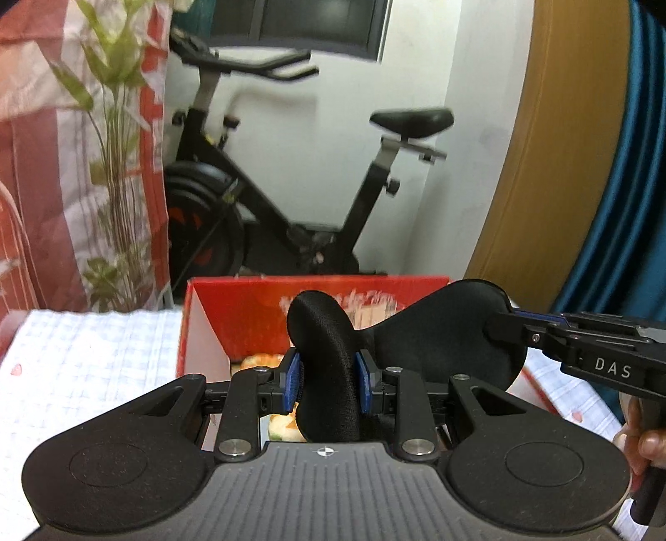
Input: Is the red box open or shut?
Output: open
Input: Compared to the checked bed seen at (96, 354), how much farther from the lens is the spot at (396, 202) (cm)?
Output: 89.4 centimetres.
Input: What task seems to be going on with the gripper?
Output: handling an item at a box
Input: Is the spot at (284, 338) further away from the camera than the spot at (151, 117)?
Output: No.
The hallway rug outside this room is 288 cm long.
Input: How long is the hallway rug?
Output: 288 cm
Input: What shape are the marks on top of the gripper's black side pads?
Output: round
